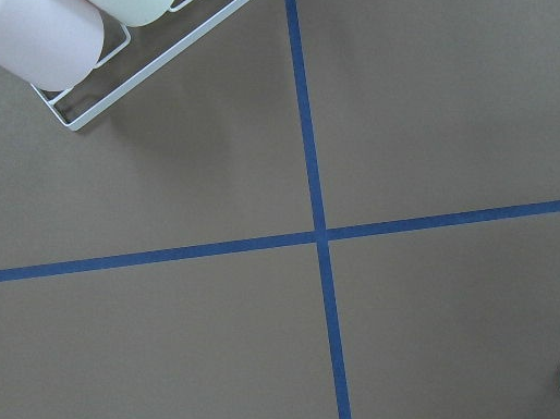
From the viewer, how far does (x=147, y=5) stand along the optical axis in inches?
14.52

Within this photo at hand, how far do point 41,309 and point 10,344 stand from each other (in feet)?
0.126

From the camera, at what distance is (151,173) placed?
1.476ft

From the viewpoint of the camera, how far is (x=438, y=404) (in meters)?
0.408

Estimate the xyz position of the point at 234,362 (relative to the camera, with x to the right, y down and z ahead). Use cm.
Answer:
(-3.7, 12.8, 42.2)

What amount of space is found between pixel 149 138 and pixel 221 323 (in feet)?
0.571

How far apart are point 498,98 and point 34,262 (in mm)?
429

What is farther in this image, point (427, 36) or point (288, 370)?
point (427, 36)

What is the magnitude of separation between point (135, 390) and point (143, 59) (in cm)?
28.8

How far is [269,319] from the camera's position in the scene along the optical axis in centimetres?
42.6

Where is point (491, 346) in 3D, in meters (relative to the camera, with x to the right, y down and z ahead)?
(0.176, 0.114, 0.412)

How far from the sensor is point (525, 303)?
41.5cm

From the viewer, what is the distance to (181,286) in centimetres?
43.4

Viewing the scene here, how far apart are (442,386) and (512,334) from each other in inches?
2.87

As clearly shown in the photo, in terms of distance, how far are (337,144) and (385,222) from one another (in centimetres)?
8.0

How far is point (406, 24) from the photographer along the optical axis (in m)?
0.457

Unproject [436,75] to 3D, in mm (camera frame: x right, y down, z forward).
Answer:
(140, -120, 448)

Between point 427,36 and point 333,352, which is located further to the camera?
point 427,36

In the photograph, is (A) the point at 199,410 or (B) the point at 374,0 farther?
(B) the point at 374,0

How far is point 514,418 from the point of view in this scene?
1.322ft

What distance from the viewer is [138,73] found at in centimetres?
45.2
